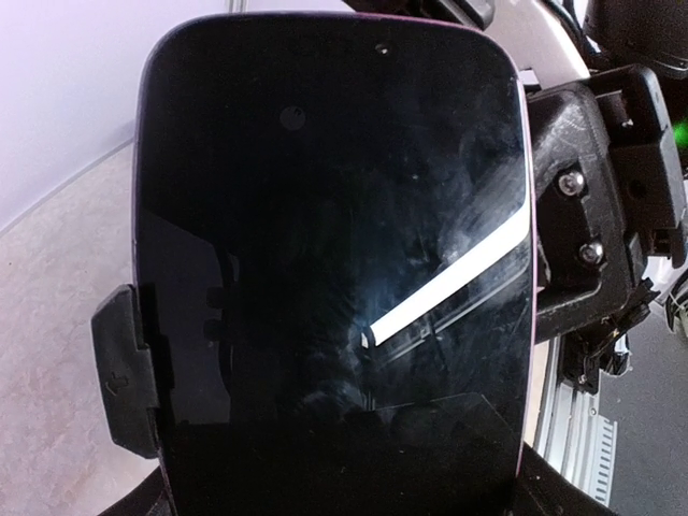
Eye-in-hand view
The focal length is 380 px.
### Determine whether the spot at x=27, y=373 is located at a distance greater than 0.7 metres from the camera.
no

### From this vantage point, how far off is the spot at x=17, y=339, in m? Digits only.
0.296

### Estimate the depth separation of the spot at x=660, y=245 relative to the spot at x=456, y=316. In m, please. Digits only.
0.029

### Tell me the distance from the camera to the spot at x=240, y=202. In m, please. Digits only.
0.057

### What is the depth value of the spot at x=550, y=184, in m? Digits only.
0.085

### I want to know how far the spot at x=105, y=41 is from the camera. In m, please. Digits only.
0.412

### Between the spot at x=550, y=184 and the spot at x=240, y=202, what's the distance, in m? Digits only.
0.074

